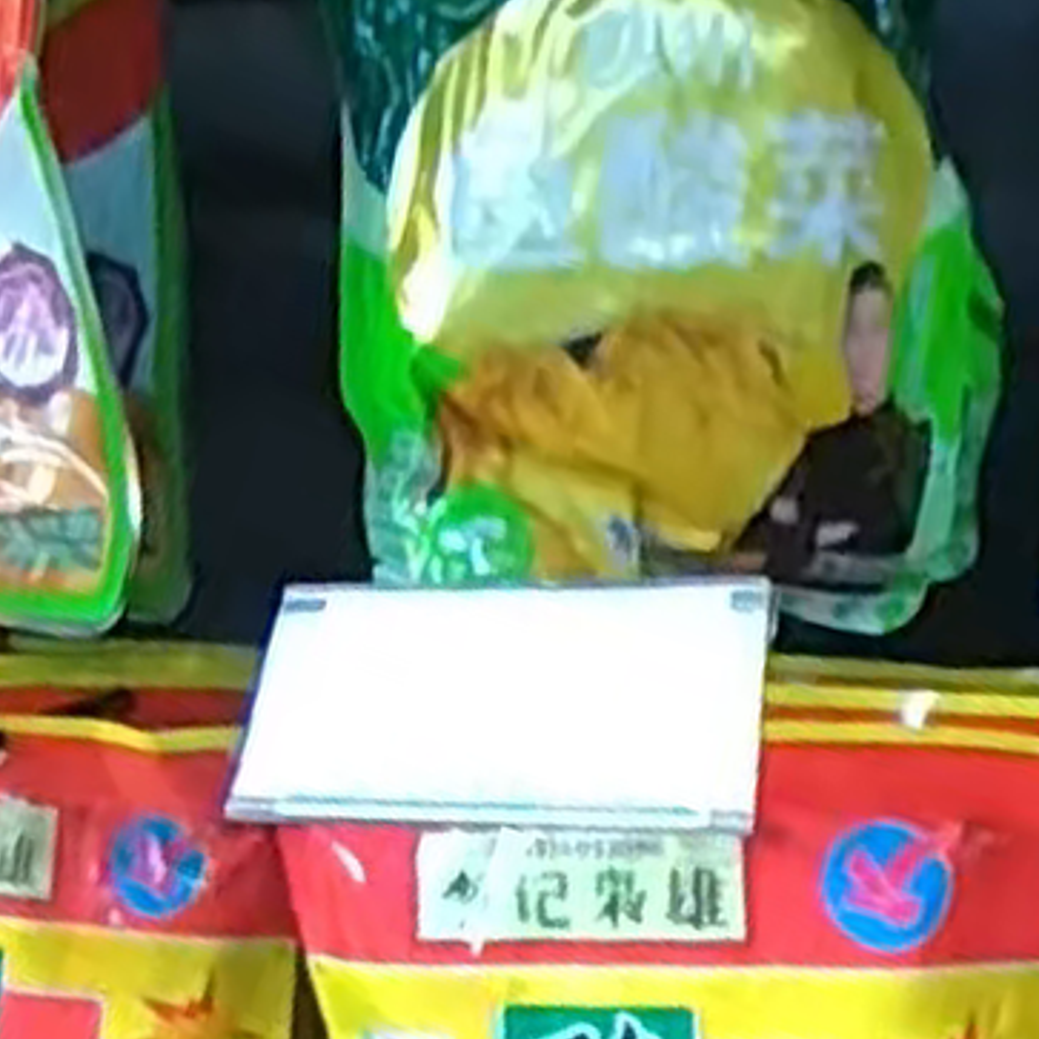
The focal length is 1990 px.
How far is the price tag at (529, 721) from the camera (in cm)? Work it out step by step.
Endpoints: (252, 696), (764, 707)
Actual span ≈ 7.8 cm
Apparent span = √((764 - 252)² + (707 - 696)²) = 512 px
Depth = focal length × actual span / apparent span = 1990 × 7.8 / 512 = 30.3 cm
